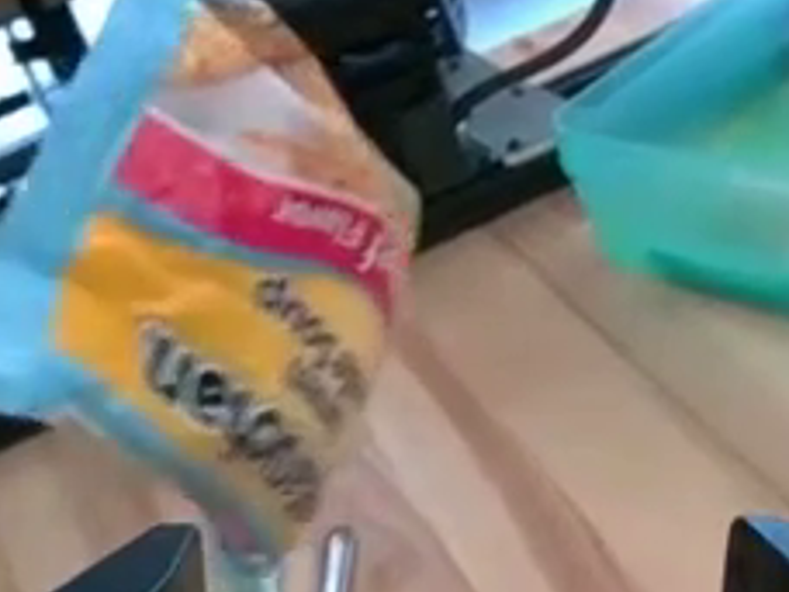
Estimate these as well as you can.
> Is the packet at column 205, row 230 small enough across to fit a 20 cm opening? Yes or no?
yes
